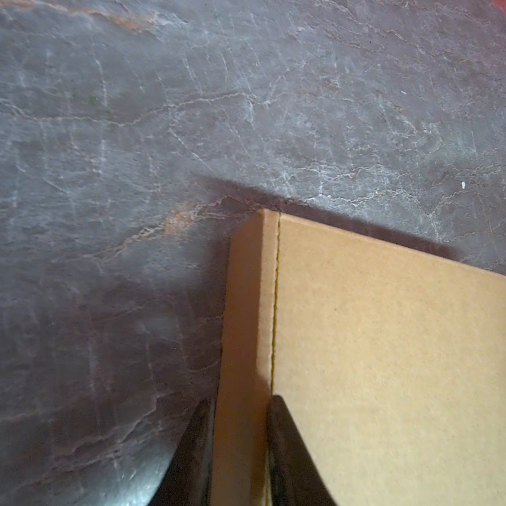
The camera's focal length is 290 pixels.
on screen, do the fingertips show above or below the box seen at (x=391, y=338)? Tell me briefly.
The fingertips appear below the box seen at (x=391, y=338) in the 2D image.
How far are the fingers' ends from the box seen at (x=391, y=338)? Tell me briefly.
The box seen at (x=391, y=338) lies roughly 76 mm from the fingertips.
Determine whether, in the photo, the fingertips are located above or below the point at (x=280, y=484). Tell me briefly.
In the photo, the fingertips are above the point at (x=280, y=484).
